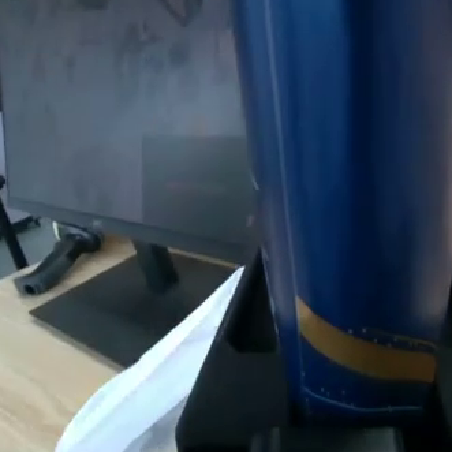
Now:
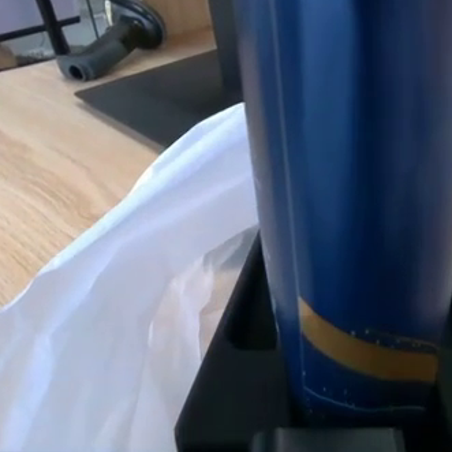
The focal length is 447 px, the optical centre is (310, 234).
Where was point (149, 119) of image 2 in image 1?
[92, 329]
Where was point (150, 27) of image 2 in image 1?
[90, 238]
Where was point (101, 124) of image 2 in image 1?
[52, 338]
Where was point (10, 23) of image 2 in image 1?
out of view
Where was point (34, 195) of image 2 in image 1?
out of view
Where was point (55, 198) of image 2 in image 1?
[15, 416]
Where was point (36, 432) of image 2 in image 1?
out of view
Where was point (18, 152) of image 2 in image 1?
out of view
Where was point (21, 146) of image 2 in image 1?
out of view
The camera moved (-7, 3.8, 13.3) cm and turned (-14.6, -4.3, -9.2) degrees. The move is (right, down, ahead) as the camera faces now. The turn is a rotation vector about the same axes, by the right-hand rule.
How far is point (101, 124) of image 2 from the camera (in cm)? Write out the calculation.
In image 1: (52, 338)
Lens distortion: small
With the camera's turn undone = (52, 338) rotated by (14.6, 4.3, 9.2) degrees = (95, 184)
Shift in y = 184 − 124 = 60 px
Pixels from centre = 184 − 234 = -50 px
Depth = (focal length × move down − pixels from centre × move ahead) / shift = (447 × 3.8 − (-50) × 13.3) / 60 = (1698.6 − (-665)) / 60 = 2363.6 / 60 = 39.4 cm
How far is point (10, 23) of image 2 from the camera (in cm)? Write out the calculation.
In image 1: out of view, so can't triangulate
Depth ≈ 81.5 cm
